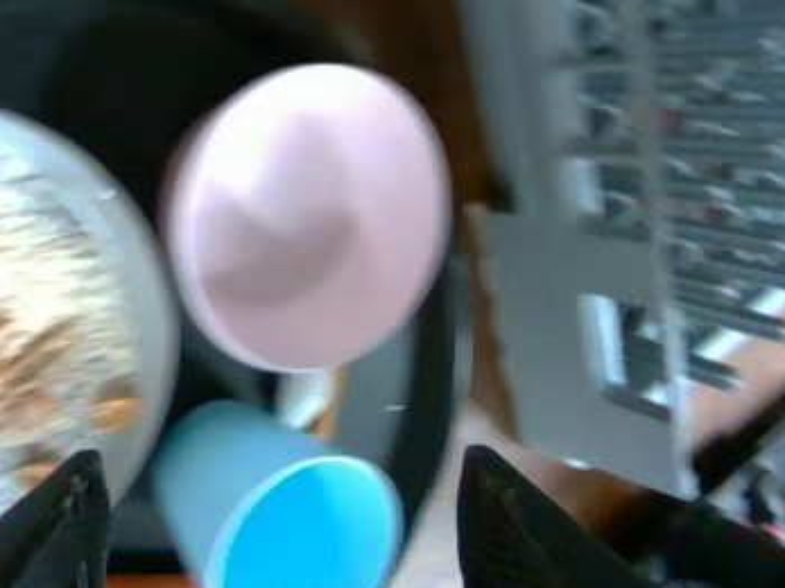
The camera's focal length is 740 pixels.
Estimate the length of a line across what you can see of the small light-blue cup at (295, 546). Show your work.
Actual size ≈ 10.2 cm
Endpoints: (153, 478), (381, 587)
Size in pixels = √((381 − 153)² + (587 − 478)²) = 253 px
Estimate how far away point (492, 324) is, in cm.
41.7
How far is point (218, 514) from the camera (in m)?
0.25
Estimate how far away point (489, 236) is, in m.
0.39
